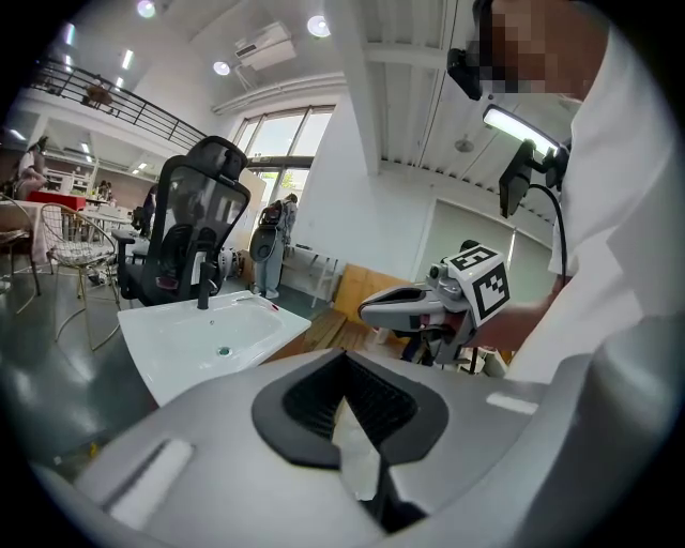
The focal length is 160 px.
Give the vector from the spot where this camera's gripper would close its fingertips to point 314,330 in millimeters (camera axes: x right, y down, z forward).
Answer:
(-333, 639, 1694)

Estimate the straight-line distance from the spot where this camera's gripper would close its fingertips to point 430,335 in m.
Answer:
0.148

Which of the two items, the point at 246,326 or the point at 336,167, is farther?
the point at 336,167

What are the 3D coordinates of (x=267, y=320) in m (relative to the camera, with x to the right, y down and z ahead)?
(-0.313, 0.208, 0.623)

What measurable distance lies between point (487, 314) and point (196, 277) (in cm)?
97.3

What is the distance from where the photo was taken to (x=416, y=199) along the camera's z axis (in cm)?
248.5

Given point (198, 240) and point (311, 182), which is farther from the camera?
point (311, 182)

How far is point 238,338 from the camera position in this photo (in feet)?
1.484

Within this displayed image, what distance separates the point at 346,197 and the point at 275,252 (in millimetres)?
1661

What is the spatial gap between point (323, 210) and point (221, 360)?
2.869m

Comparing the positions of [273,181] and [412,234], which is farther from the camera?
[273,181]

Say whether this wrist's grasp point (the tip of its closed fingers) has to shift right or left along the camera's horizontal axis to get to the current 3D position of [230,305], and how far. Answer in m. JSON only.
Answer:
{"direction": "left", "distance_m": 0.494}

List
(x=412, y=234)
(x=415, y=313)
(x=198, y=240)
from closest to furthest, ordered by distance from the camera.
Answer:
(x=415, y=313) → (x=198, y=240) → (x=412, y=234)

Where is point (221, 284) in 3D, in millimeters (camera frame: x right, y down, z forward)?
(-729, 80, 840)

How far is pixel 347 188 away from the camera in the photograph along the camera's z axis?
275.3 cm

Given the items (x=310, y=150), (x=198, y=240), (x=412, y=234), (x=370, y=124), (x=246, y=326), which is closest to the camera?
(x=246, y=326)

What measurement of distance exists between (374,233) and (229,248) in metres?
2.560

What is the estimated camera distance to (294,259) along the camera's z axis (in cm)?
277.9

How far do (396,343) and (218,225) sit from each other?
2666 mm

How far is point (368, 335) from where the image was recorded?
2331mm

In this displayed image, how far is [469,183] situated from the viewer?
86.54 inches

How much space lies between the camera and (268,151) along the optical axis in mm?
3525

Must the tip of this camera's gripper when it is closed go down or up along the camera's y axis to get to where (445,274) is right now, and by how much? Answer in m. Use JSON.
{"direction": "up", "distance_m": 0.049}

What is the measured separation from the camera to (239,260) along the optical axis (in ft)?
8.088

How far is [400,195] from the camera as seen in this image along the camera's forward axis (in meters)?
2.543

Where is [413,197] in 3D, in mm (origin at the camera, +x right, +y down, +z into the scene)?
(1226, -1262, 2495)

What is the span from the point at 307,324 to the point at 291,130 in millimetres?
4939
